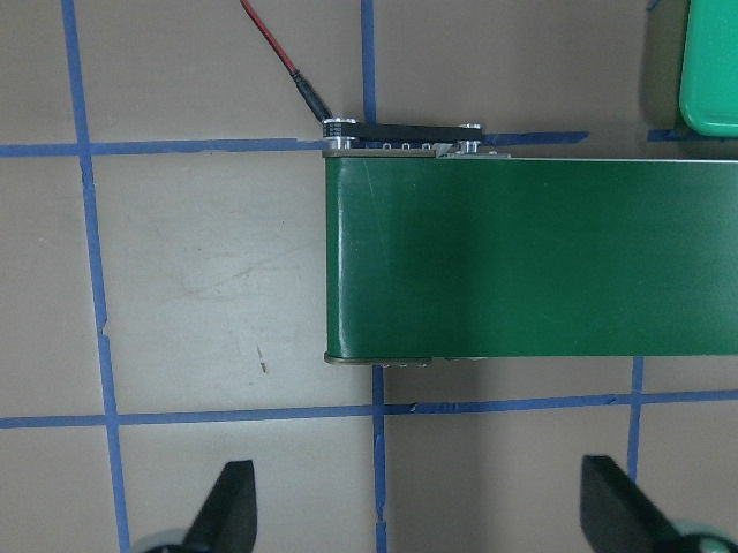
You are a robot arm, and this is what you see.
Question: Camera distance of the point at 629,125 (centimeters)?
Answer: 45.7

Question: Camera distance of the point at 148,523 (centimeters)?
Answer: 49.8

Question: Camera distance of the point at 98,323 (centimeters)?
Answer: 46.6

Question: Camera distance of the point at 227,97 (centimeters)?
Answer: 44.1

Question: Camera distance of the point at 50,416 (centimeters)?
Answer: 47.8

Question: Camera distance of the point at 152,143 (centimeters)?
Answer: 44.4

